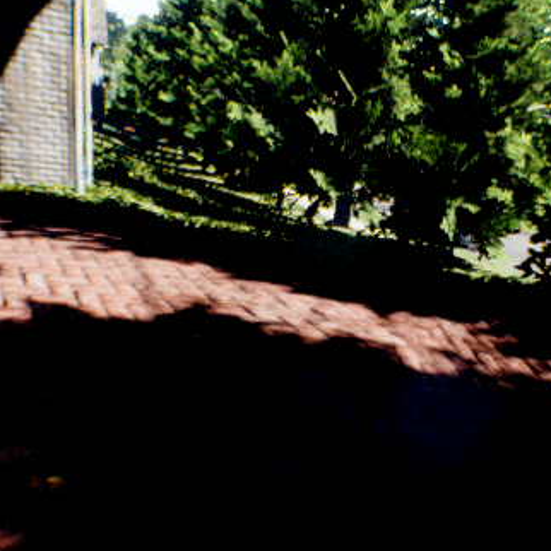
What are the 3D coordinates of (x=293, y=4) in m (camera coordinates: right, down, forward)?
(0.80, -8.92, 18.93)

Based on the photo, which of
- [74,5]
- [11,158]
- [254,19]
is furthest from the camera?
[254,19]

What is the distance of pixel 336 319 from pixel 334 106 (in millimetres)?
10330

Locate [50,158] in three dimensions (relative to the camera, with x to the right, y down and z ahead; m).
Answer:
(-3.96, -2.11, 11.24)

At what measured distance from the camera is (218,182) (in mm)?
28914

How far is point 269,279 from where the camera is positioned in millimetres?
5953

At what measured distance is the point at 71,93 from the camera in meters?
11.0

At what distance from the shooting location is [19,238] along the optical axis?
6.57 meters

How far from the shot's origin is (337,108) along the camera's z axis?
558 inches

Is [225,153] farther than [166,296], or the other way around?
[225,153]

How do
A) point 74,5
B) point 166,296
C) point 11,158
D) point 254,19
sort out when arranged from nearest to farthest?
1. point 166,296
2. point 74,5
3. point 11,158
4. point 254,19

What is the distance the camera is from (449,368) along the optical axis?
13.5 feet

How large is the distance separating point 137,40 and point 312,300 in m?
67.1

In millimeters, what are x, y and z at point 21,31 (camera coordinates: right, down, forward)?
(-4120, -4085, 10605)

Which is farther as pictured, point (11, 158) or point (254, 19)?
point (254, 19)

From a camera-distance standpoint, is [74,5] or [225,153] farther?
[225,153]

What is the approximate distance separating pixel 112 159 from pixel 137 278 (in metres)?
9.61

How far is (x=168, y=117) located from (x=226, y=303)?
31.7 m

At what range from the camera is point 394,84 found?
13.2 m

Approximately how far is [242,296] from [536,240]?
10.8ft

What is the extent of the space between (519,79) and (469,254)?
8745mm

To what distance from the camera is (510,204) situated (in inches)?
346

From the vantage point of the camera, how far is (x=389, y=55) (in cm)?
1382
